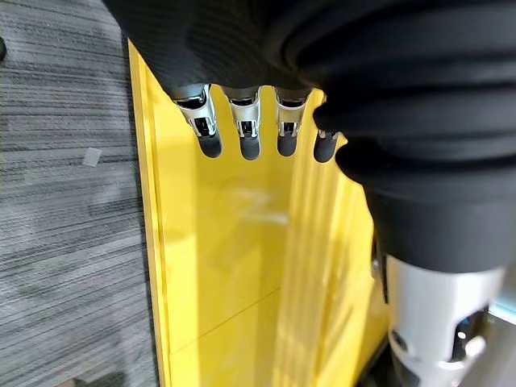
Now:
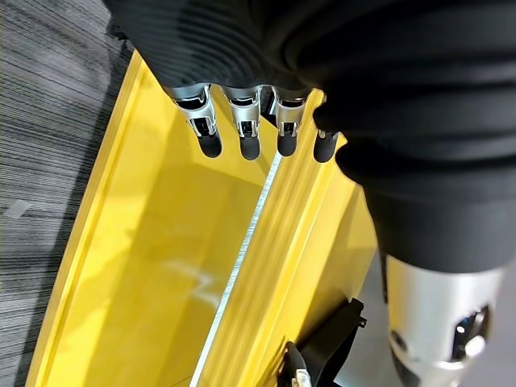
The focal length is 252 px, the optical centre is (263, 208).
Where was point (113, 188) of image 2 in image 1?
[157, 103]
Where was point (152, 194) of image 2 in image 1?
hidden
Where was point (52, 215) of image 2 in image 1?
[123, 158]
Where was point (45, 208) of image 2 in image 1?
[115, 152]
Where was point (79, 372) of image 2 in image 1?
[191, 285]
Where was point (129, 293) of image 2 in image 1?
[210, 213]
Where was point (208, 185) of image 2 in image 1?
hidden
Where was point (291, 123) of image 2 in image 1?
on the gripper
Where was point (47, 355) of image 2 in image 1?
[160, 272]
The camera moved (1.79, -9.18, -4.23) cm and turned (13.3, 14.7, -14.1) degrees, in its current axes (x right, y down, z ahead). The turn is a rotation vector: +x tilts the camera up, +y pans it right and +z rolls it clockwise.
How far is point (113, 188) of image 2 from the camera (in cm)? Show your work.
Same point in image 1: (157, 103)
Lens distortion: small
With the camera's turn undone = (157, 103) rotated by (-13.3, -14.7, 14.1) degrees = (109, 126)
Disparity in y = 126 - 188 = -62 px
Pixels from centre = 126 - 208 = -82 px
Depth = (focal length * move down - pixels from centre * move ahead) / disparity = (252 * (-9.18) - (-82) * (-4.23)) / (-62) = (-2313.36 - 346.86) / (-62) = -2660.22 / (-62) = 42.9 cm
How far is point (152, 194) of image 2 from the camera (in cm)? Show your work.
Same point in image 1: hidden, so can't triangulate
Depth ~ 50.2 cm
